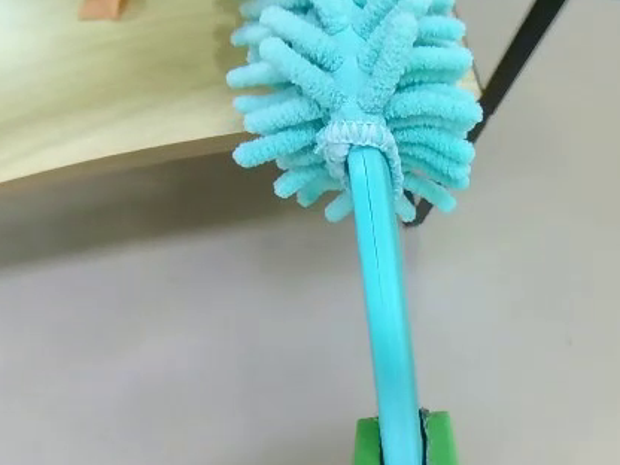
Report the depth value at the teal fluffy duster at column 355, row 51. Answer in a sentence. It's about 13.2cm away.
From the camera's point of view, is pixel column 362, row 237 or pixel column 583, row 353 farther away? Answer in a sentence. Pixel column 583, row 353 is the more distant one.
Hey, which is nearer the camera, pixel column 122, row 243 or pixel column 598, row 21? Tell me briefly. Pixel column 122, row 243, it seems.
